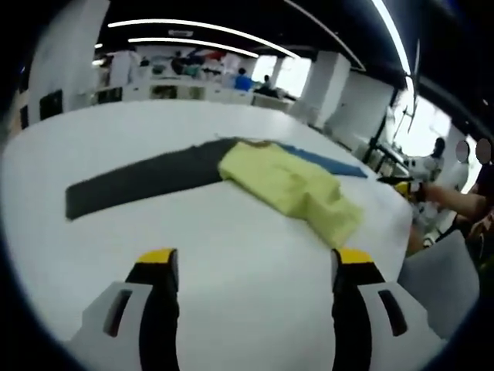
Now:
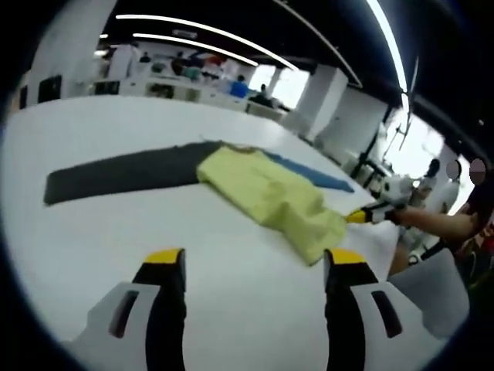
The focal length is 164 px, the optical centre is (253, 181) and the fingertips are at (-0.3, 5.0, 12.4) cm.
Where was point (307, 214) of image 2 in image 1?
[328, 202]
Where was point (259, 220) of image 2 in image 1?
[285, 212]
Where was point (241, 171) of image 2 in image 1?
[260, 166]
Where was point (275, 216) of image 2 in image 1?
[299, 207]
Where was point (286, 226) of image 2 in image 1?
[310, 216]
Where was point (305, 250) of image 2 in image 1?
[329, 238]
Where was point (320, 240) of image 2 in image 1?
[342, 227]
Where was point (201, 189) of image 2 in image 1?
[225, 187]
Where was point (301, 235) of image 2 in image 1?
[324, 223]
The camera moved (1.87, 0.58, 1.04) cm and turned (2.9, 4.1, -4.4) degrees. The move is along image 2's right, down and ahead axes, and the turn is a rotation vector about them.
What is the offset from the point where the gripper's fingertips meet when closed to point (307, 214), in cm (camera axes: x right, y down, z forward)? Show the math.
In image 1: (328, 202)
Lens distortion: small
Corrected for the turn = (328, 202) rotated by (-2.9, -4.1, 4.4) degrees = (313, 215)
Disparity in x = 313 − 307 = 6 px, too small to triangulate
Estimated depth ≈ 30.5 cm
Right of the camera ≈ 10.6 cm
Down from the camera ≈ 6.4 cm
Offset = (right, down, depth) − fingertips = (10.6, 6.4, 30.5) − (-0.3, 5.0, 12.4) = (10.9, 1.4, 18.1) cm
Between the fingers? no
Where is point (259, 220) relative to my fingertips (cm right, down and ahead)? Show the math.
In image 1: (285, 212)
Lens distortion: too large to triangulate
Estimated depth ≈ 26.6 cm
Right of the camera = (x − centre x) × depth / focal length = (259 − 253) × 26.6 / 164 = 1.0 cm
Down from the camera = (y − centre y) × depth / focal length = (220 − 181) × 26.6 / 164 = 6.3 cm
Offset = (right, down, depth) − fingertips = (1.0, 6.3, 26.6) − (-0.3, 5.0, 12.4) = (1.3, 1.3, 14.2) cm
Between the fingers? no
